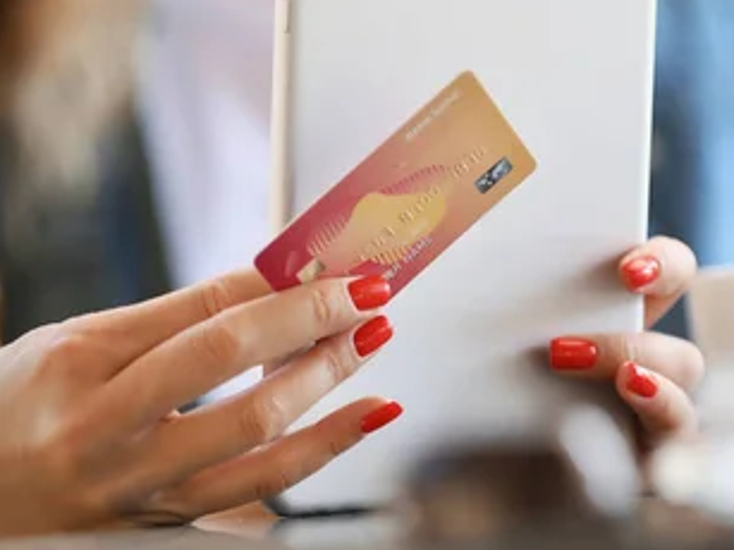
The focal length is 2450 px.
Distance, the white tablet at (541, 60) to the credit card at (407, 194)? 0.074 m.
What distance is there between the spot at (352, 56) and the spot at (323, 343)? 0.096 m.
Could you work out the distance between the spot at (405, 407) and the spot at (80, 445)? 0.120 m.
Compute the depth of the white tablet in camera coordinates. 0.756 m.
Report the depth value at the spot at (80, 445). 0.679 m.
